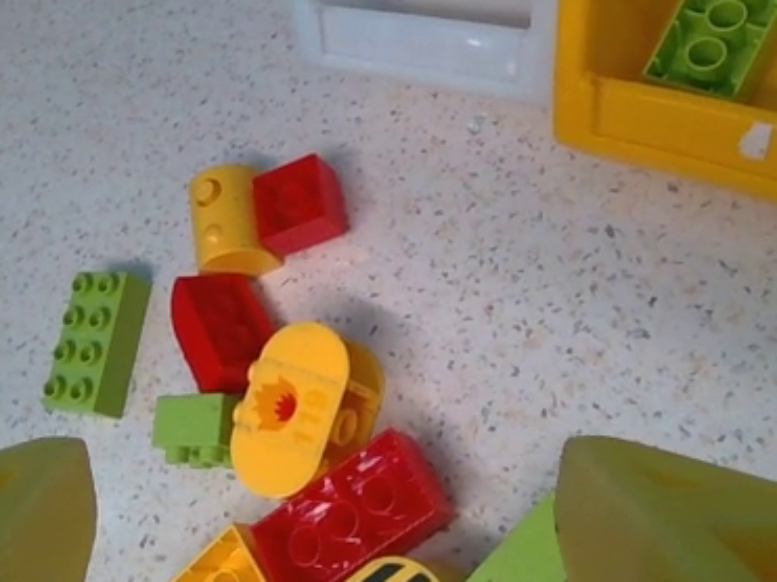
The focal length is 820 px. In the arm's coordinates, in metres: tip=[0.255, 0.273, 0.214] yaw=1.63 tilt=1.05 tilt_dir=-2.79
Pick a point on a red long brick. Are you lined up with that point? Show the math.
Red long brick: pixel (359, 505)
Spot straight below the gripper: (630, 577)
Error right in the picture ≈ -0.080 m
Error up in the picture ≈ 0.024 m
Picture right, in the arm's axes = (cos(yaw), sin(yaw)) = (cos(1.63), sin(1.63)) = (-0.059, 0.998)
Picture up, in the arm's axes = (-sin(yaw), cos(yaw)) = (-0.998, -0.059)
Move = error right · picture right + error up · picture up = -0.080 · (-0.059, 0.998) + 0.024 · (-0.998, -0.059) = (-0.019, -0.081) m
Target = tip + move = (0.255, 0.273) + (-0.019, -0.081) = (0.236, 0.192) m
Distance to move = √((-0.019)² + (-0.081)²) = 0.083 m
Lined up (within 0.02 m)? 0.083 ≥ 0.02, so no
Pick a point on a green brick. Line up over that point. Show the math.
Green brick: pixel (729, 9)
Spot straight below the gripper: (630, 577)
Error right in the picture ≈ 0.071 m
Error up in the picture ≈ 0.175 m
Picture right, in the arm's axes = (cos(yaw), sin(yaw)) = (cos(1.63), sin(1.63)) = (-0.059, 0.998)
Picture up, in the arm's axes = (-sin(yaw), cos(yaw)) = (-0.998, -0.059)
Move = error right · picture right + error up · picture up = 0.071 · (-0.059, 0.998) + 0.175 · (-0.998, -0.059) = (-0.179, 0.061) m
Target = tip + move = (0.255, 0.273) + (-0.179, 0.061) = (0.076, 0.334) m
Distance to move = √((-0.179)² + 0.061²) = 0.189 m
Lined up already (within 0.02 m)? 0.189 ≥ 0.02, so no
